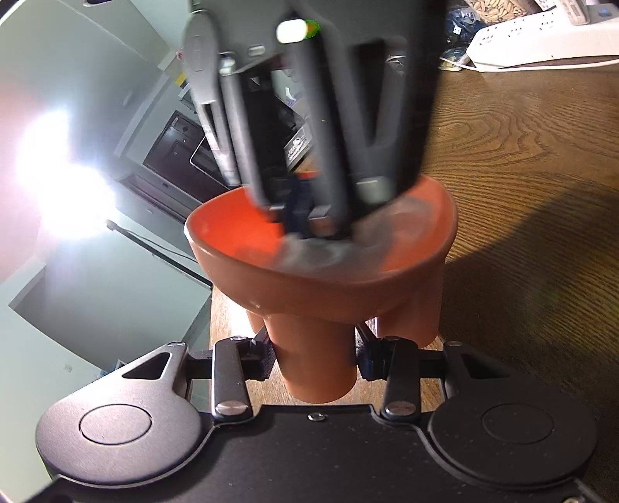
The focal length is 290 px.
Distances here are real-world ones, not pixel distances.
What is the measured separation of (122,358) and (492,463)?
4362mm

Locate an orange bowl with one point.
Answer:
[320, 279]

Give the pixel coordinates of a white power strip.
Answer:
(542, 42)

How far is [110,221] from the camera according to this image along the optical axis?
40.67 inches

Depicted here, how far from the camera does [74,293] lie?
286.7 centimetres

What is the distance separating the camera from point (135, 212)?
3273 mm

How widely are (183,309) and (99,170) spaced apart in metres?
2.66

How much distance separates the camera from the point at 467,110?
0.26 m

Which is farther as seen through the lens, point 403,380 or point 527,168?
point 527,168

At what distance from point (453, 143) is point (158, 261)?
12.240 ft

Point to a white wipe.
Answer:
(309,247)

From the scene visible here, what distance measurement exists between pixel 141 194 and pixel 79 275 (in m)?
1.58

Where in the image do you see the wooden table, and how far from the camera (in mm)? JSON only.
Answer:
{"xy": [522, 174], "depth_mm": 174}

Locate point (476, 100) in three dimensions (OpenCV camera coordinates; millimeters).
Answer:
(180, -175, 255)

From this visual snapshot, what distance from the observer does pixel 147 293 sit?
130.90 inches

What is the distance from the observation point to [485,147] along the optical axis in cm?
21.7

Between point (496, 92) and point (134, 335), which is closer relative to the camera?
point (496, 92)

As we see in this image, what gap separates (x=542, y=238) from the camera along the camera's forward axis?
0.14 metres

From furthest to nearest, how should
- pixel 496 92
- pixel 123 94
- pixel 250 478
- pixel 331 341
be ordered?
pixel 123 94 > pixel 496 92 > pixel 331 341 > pixel 250 478

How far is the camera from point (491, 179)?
7.79 inches

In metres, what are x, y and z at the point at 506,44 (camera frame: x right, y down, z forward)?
(0.215, -0.240, 0.206)
